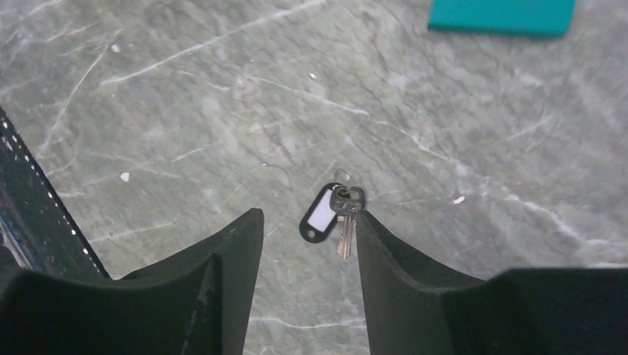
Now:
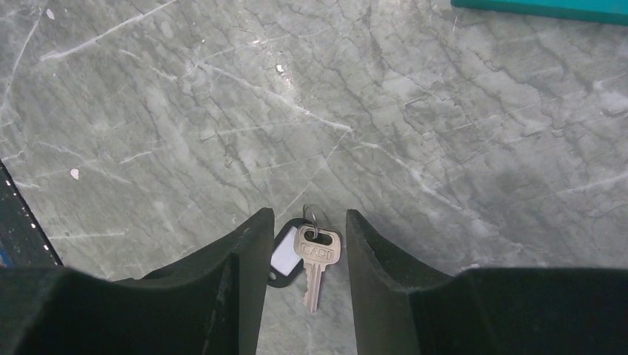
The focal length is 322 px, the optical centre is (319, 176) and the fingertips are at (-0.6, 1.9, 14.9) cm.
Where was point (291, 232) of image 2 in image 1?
[326, 194]
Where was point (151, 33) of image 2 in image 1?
[207, 57]
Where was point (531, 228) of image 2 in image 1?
[493, 164]
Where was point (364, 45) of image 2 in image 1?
[373, 57]
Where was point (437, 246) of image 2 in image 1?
[434, 188]
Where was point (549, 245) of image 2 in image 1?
[506, 175]
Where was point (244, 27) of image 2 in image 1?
[285, 49]
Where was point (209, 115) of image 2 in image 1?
[256, 114]
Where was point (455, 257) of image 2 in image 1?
[448, 194]
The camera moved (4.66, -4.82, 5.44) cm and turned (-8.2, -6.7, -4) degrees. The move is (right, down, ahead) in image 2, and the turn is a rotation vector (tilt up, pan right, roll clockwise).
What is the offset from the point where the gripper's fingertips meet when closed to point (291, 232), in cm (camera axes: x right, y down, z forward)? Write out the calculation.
Match in image 1: (326, 194)
Lens distortion: small
Without the rotation = (326, 194) rotated by (8.2, 6.7, 4) degrees = (364, 150)
Shift in y = 150 − 232 = -82 px
Pixels from centre = 150 − 176 = -26 px
Depth = (focal length × move down − pixels from centre × move ahead) / shift = (322 × (-4.82) − (-26) × 5.44) / (-82) = (-1552.04 − (-141.44)) / (-82) = -1410.6 / (-82) = 17.2 cm
Right of the camera = (x − centre x) × depth / focal length = (291 − 319) × 17.2 / 322 = -1.5 cm
Down from the camera = (y − centre y) × depth / focal length = (232 − 176) × 17.2 / 322 = 3.0 cm
Offset = (right, down, depth) − fingertips = (-1.5, 3.0, 17.2) − (-0.6, 1.9, 14.9) = (-0.9, 1.1, 2.3) cm
Would closing now pinch that exact spot? no
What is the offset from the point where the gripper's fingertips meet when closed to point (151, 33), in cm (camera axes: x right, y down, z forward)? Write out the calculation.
Match in image 1: (207, 57)
Lens distortion: small
Without the rotation = (207, 57) rotated by (8.2, 6.7, 4) degrees = (252, 0)
Shift in x = 252 − 151 = 101 px
Pixels from centre = 252 − 319 = -67 px
Depth = (focal length × move right − pixels from centre × move ahead) / shift = (322 × 4.66 − (-67) × 5.44) / 101 = (1500.52 − (-364.48)) / 101 = 1865 / 101 = 18.5 cm
Right of the camera = (x − centre x) × depth / focal length = (151 − 319) × 18.5 / 322 = -9.7 cm
Down from the camera = (y − centre y) × depth / focal length = (33 − 176) × 18.5 / 322 = -8.2 cm
Offset = (right, down, depth) − fingertips = (-9.7, -8.2, 18.5) − (-0.6, 1.9, 14.9) = (-9.1, -10.1, 3.6) cm
Would closing now pinch that exact spot? no
